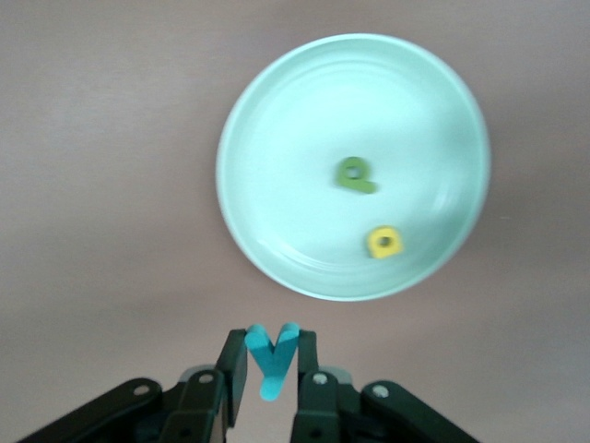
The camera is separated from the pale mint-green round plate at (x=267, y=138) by 272 millimeters.
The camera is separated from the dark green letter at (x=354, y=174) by 283 millimeters.
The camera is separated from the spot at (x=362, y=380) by 351 millimeters.
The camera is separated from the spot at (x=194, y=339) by 338 millimeters.
